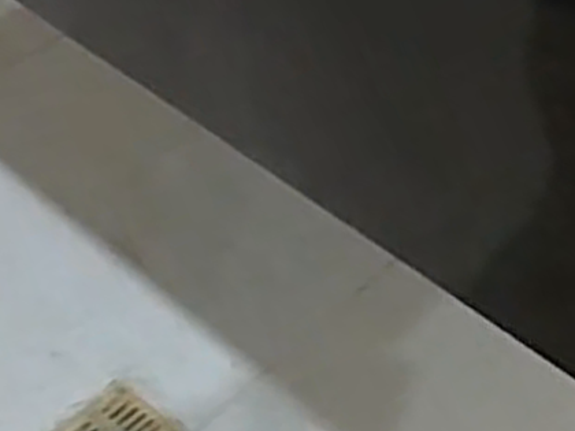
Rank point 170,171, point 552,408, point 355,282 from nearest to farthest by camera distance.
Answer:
point 552,408 → point 355,282 → point 170,171

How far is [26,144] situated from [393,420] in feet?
1.96

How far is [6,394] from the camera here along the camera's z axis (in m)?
1.06

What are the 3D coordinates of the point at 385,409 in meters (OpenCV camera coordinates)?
(0.097, 0.193, 1.045)

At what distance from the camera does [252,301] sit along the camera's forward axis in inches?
45.09

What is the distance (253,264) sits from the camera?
1165 mm

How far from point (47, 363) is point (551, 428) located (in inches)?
19.86

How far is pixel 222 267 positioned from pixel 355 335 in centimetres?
17.6

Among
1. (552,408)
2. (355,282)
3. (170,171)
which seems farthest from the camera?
(170,171)

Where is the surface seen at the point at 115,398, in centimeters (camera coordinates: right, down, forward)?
(-17.1, 18.2, 105.1)

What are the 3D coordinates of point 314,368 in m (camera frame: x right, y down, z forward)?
(0.028, 0.158, 1.084)

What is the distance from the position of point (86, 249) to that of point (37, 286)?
0.249 feet

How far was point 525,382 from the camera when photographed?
0.99 meters

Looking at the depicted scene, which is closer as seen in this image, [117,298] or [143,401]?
[143,401]

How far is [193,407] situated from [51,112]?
0.49m

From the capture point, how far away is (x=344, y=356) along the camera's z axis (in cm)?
108.3

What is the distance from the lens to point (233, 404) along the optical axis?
1.05 metres

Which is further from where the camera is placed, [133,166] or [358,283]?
[133,166]

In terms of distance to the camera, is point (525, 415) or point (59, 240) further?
point (59, 240)

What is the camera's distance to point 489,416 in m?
1.00

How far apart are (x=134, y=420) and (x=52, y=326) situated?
0.15 meters

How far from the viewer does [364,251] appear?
113.5 centimetres

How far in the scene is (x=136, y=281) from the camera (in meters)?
1.19
